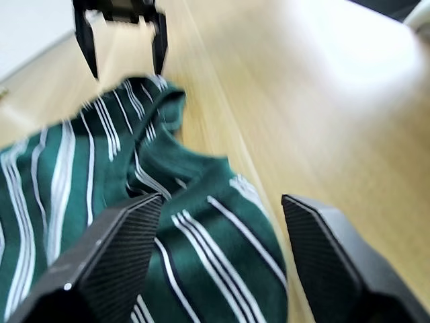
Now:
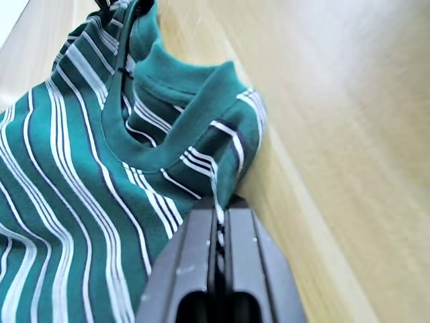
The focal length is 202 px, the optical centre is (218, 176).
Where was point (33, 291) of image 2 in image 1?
out of view
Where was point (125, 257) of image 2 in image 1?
out of view
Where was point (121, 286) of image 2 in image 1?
out of view
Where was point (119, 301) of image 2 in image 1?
out of view
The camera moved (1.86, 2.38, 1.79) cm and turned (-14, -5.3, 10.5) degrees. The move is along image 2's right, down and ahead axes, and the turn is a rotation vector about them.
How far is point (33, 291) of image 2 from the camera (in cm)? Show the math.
Match in image 1: out of view, so can't triangulate
Depth by eye ≈ 12.1 cm
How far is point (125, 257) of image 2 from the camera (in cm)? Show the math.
Match in image 1: out of view, so can't triangulate
Depth by eye ≈ 10.3 cm
